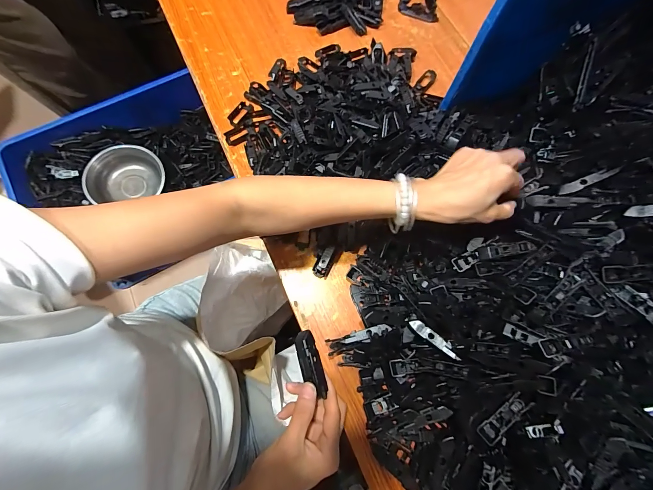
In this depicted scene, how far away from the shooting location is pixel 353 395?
14.85 inches

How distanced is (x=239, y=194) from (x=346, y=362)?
0.828 feet

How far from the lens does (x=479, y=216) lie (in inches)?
11.84

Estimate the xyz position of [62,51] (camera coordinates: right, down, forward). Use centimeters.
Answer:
(-63.1, -46.2, 70.2)

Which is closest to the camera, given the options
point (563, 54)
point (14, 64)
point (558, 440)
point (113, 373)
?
point (113, 373)

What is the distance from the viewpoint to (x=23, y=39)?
0.64 meters

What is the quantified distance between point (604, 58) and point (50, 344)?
24.70 inches

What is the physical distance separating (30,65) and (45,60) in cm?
3.6

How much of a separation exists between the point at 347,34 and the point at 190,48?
29.4 cm

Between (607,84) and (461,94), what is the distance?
172mm

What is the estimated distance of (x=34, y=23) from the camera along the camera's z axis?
2.113ft

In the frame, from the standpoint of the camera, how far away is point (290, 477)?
257mm

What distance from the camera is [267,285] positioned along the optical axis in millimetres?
510

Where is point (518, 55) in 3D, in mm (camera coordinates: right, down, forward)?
(261, -258, 398)

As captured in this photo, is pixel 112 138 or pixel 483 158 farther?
pixel 112 138

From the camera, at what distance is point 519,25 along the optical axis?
365 millimetres

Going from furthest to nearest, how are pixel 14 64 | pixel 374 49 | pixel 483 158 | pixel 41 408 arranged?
pixel 14 64, pixel 374 49, pixel 483 158, pixel 41 408

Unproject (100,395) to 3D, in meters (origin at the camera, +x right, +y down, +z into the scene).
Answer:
(-0.144, 0.096, 0.187)

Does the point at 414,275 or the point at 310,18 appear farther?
the point at 310,18

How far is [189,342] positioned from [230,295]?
10.0cm

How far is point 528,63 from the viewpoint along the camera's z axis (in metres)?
0.41

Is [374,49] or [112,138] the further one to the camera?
[112,138]

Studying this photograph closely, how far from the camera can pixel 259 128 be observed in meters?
0.48
